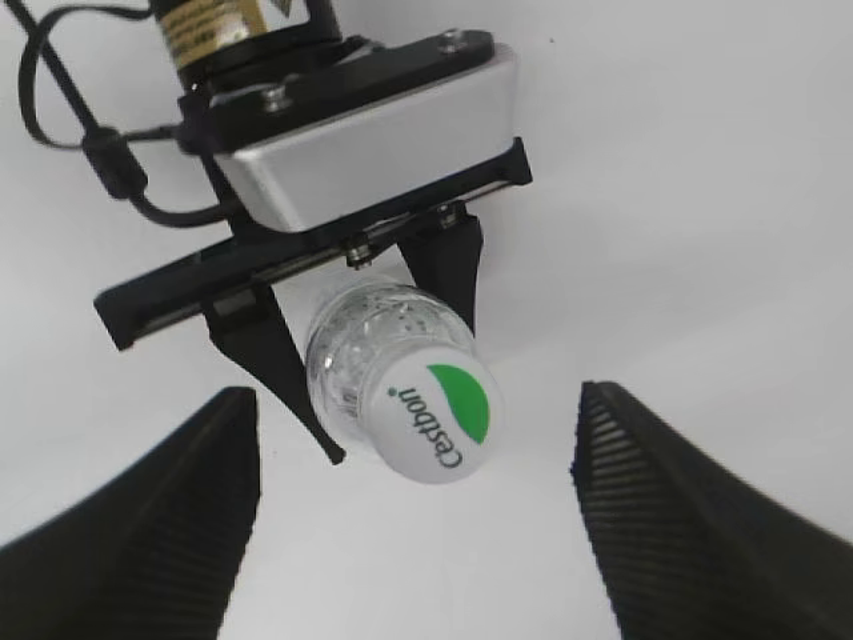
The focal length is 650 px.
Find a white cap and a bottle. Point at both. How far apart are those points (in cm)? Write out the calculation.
White cap: pixel (431, 407), depth ≈ 14.0 cm
Bottle: pixel (401, 386), depth ≈ 13.8 cm
Offset across the image ≈ 0.8 cm
Depth offset = 14.0 - 13.8 = 0.2 cm
Distance = √(offset across the image² + depth offset²) = √(0.8² + 0.2²) = 0.8 cm
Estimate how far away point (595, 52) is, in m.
0.323
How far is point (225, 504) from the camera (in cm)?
9.9
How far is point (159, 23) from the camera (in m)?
0.199
